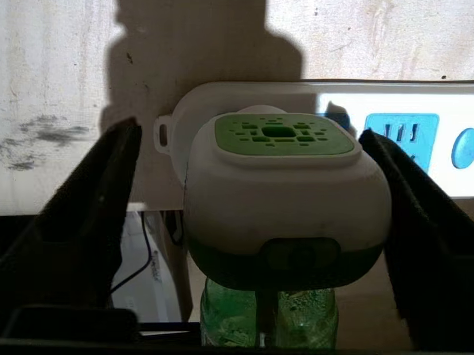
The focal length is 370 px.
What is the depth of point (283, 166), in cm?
8.4
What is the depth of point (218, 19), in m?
0.173
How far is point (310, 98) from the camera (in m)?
0.162
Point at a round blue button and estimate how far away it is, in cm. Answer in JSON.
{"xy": [466, 147], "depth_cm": 16.8}
